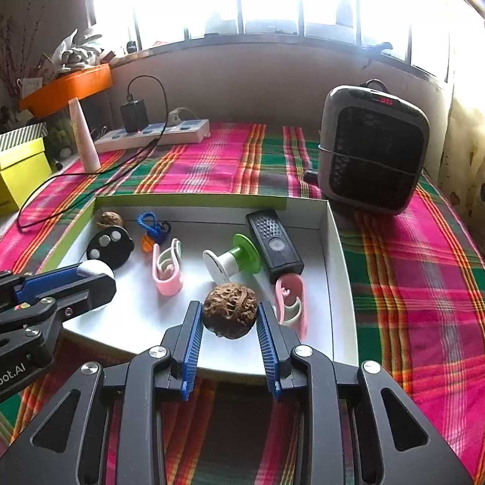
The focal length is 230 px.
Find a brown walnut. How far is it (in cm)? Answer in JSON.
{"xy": [229, 309], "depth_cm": 10.7}
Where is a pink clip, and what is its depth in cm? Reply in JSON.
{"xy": [291, 302], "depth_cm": 15.0}
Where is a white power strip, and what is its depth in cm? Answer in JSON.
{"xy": [154, 135], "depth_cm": 37.9}
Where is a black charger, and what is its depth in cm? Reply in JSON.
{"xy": [133, 112], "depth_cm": 37.2}
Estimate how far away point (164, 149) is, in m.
0.373
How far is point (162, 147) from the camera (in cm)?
38.1
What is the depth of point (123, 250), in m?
0.191
